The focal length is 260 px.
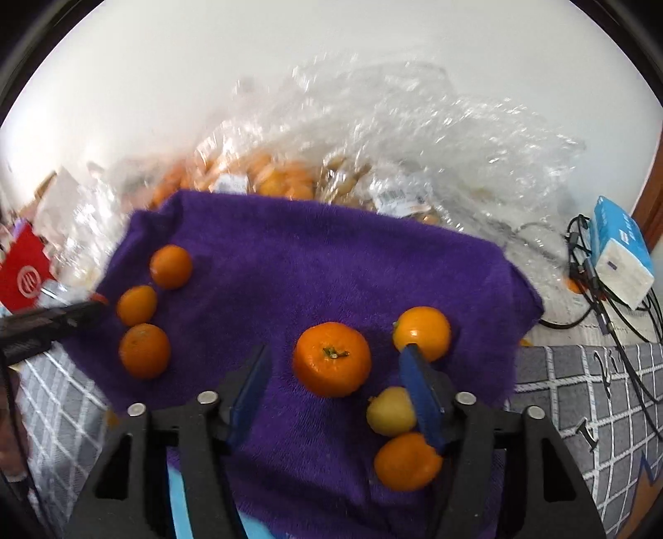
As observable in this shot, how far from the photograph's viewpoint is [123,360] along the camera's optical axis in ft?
0.421

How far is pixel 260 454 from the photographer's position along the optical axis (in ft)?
0.387

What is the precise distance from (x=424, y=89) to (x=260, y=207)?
8.30 inches

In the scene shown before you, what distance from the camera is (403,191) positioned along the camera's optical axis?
202mm

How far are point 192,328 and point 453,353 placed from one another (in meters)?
0.186

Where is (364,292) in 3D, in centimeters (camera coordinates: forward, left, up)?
(18.3, -2.0, -0.7)

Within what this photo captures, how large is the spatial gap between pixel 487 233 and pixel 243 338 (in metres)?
0.219

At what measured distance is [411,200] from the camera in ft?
0.662

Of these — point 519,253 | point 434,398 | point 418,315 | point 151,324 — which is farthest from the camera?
point 519,253

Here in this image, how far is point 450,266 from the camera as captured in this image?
174 millimetres

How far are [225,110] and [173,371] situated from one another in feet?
0.907

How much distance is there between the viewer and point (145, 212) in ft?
0.679

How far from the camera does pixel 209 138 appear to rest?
9.91 inches

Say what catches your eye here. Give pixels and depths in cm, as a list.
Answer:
- glossy tangerine (331, 358): 12.0 cm

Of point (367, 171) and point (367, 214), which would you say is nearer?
point (367, 214)

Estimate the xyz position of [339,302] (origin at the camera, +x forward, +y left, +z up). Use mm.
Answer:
(179, -3, -14)

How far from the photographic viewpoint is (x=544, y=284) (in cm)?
17.7
